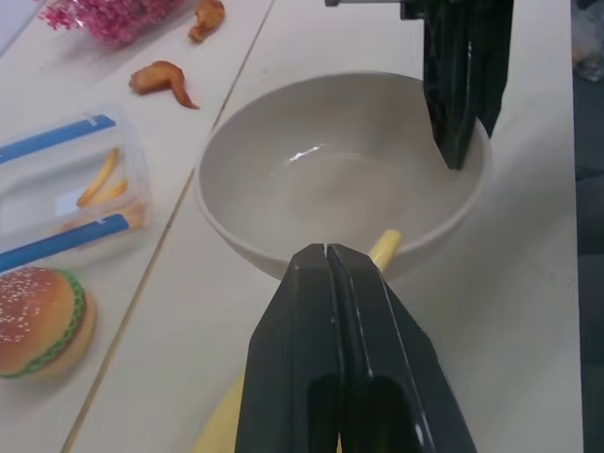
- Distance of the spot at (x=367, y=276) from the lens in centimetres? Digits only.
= 7.3
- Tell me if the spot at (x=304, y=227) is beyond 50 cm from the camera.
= no
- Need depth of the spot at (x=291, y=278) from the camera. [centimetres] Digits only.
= 7.4
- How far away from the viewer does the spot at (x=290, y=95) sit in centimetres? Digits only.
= 21.7
